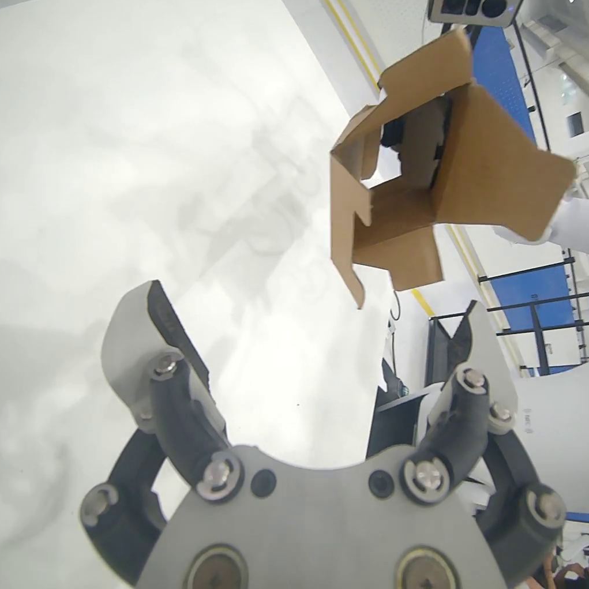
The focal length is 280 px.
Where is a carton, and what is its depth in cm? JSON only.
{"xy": [489, 173], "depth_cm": 13.3}
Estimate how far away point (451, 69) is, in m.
0.109
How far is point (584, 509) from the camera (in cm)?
35.3
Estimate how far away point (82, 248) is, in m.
0.190
